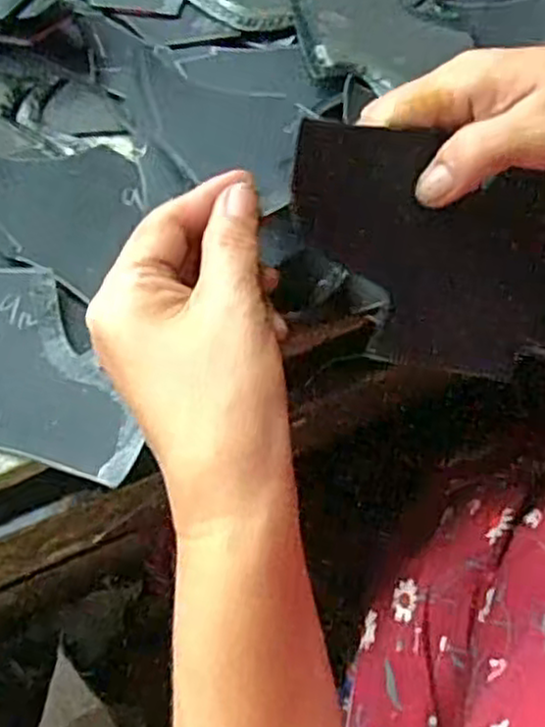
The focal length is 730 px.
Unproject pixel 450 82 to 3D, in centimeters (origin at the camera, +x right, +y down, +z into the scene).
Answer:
(6.9, -11.0, 27.0)

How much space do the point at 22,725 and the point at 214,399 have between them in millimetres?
412

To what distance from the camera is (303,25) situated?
38.2 cm

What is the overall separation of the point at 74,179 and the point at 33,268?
5.7cm

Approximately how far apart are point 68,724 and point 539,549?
0.35 meters

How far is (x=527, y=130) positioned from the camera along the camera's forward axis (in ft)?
0.85

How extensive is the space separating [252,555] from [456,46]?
0.978 feet

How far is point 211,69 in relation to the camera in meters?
0.38

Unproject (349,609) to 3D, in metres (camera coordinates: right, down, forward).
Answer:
(0.043, 0.136, 0.450)

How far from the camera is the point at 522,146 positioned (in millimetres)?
262

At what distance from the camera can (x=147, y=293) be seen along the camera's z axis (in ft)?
0.81

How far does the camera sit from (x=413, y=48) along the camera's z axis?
37.8 cm

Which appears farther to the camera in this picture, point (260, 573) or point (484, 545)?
point (484, 545)

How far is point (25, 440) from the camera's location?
0.32 m

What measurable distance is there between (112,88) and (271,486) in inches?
9.66

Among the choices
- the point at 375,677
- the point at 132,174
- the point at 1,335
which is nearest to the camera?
the point at 1,335

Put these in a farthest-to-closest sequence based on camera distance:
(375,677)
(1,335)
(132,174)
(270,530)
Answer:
1. (375,677)
2. (132,174)
3. (1,335)
4. (270,530)

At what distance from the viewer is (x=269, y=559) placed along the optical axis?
242 millimetres

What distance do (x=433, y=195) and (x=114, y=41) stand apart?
20.9 centimetres

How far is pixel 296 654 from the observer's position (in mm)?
257

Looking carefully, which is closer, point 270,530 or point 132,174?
point 270,530

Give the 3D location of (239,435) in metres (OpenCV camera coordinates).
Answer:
(-0.011, 0.020, 0.235)

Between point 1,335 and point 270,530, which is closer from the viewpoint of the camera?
point 270,530
